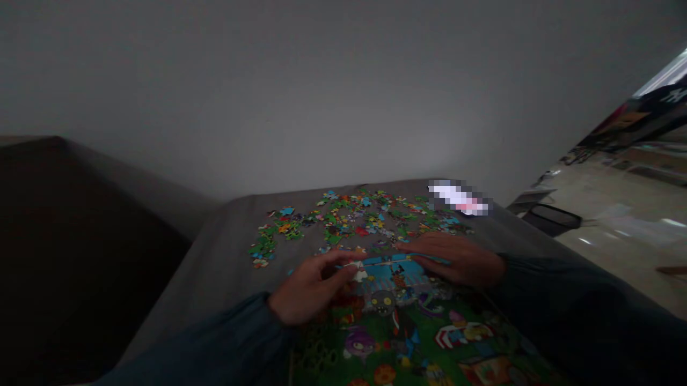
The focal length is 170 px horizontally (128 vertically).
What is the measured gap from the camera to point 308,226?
0.369 metres

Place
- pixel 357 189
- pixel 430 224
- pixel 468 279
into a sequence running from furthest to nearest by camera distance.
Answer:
pixel 357 189 → pixel 430 224 → pixel 468 279

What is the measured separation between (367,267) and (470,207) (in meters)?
0.349

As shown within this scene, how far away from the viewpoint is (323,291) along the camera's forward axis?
0.187 metres

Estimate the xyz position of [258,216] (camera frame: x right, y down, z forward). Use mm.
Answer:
(-205, 70, 392)

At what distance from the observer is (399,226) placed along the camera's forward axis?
380 mm

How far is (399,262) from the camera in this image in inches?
11.93

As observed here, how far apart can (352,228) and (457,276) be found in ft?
0.671

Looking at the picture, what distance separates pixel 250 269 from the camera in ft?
0.930

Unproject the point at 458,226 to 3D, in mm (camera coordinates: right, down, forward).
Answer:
(244, 95, 381)

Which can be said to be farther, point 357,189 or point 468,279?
point 357,189

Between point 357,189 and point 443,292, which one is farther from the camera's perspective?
point 357,189

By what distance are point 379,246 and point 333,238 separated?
9.4cm

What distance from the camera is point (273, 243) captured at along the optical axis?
0.332 metres

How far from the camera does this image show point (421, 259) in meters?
0.251

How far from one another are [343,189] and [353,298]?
0.336m

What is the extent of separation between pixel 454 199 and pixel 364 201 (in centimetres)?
25.2

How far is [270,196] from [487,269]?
0.474 metres

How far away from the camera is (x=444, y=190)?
487 millimetres

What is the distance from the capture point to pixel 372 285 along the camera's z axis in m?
0.265

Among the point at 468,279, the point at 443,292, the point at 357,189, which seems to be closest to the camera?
the point at 468,279

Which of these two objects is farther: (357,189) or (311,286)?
(357,189)

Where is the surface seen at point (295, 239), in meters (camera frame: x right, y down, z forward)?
(-0.105, 0.122, 0.341)
